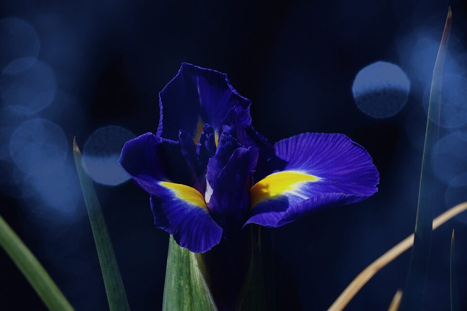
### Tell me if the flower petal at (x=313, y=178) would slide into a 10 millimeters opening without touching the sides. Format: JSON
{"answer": false}

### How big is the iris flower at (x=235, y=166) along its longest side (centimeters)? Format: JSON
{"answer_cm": 8.8}

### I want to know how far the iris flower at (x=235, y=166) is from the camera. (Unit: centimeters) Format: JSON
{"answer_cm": 21.9}

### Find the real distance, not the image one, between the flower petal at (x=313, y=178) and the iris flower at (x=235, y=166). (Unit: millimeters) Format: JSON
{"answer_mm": 33}

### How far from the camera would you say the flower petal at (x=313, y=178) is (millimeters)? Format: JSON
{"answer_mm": 237}

